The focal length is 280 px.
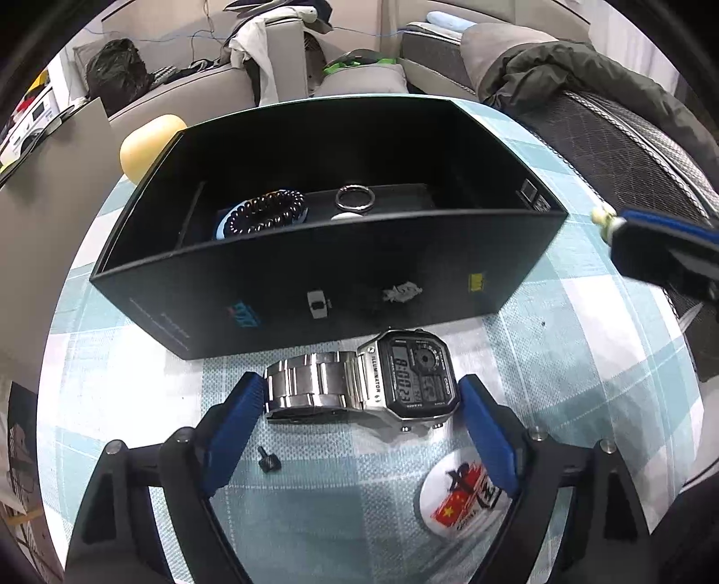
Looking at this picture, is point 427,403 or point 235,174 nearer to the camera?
point 427,403

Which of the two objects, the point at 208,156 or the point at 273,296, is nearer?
the point at 273,296

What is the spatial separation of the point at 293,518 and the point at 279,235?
0.107 meters

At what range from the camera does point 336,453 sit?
10.2cm

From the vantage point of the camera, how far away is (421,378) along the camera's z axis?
0.102 meters

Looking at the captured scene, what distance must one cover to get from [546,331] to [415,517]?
0.118m

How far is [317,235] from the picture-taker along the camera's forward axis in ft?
0.229

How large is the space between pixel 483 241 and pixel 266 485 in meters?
0.125

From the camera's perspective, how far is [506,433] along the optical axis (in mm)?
70

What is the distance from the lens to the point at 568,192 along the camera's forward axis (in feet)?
0.691

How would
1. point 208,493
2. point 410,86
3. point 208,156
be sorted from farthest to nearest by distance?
point 410,86, point 208,156, point 208,493

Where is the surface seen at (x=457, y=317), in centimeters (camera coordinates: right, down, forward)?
(4.8, 0.5, 13.0)

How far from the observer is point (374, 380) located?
99 mm

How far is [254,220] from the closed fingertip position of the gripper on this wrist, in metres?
0.112

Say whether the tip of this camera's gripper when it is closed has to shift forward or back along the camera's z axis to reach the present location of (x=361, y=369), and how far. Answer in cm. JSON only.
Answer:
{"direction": "back", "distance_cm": 2.7}

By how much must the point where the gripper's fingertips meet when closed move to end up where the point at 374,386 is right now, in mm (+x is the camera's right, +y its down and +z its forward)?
(6, -5, -32)

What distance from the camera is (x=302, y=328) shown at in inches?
4.38

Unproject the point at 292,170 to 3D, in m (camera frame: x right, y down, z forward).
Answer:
(-0.043, -0.089, 0.162)

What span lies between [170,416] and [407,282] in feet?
0.415

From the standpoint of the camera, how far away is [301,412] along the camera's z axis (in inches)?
3.99

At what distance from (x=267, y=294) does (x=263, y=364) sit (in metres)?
0.049

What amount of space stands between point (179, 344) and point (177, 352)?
0.034 feet

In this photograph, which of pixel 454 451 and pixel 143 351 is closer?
pixel 454 451

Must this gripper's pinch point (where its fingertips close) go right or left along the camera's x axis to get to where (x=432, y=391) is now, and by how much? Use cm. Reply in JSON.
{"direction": "right", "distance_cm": 2.8}

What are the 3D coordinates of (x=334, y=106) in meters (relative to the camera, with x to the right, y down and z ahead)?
(-0.014, -0.115, 0.129)

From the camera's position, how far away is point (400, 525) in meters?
0.086

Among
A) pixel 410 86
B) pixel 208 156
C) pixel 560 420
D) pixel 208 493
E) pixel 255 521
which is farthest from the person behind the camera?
pixel 410 86
